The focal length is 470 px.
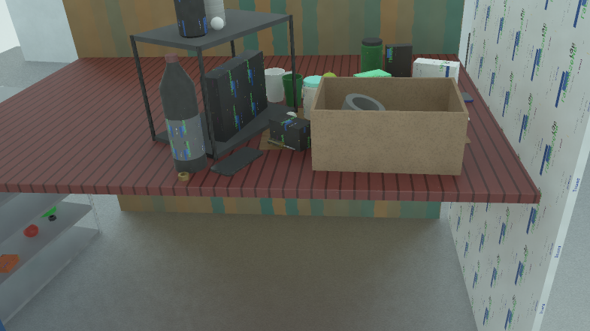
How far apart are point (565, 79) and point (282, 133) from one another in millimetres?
737

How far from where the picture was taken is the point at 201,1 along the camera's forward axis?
1.223 metres

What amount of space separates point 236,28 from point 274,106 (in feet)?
1.179

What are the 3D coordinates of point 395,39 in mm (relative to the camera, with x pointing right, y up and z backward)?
(451, 565, -2104)

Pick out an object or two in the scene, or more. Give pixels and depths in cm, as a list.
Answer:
- phone (236,161): 130.3 cm
- box (291,130): 133.7 cm
- jar (371,54): 178.4 cm

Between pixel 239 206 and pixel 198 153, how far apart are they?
1.425 m

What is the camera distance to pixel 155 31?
4.380 ft

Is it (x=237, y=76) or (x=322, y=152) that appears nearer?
(x=322, y=152)

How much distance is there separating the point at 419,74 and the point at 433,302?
3.206 feet

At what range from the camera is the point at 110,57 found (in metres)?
2.318

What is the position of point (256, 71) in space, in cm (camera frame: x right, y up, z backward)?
(-12.2, 29.9, -150.8)

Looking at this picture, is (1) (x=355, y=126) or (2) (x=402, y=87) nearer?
(1) (x=355, y=126)

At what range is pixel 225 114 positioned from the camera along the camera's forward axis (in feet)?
4.487

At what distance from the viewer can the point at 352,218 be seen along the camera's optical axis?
258.8cm

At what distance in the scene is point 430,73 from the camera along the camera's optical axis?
5.672ft

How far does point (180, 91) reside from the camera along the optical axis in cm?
116.7

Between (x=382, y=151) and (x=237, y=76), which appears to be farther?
(x=237, y=76)

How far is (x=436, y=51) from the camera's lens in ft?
6.915
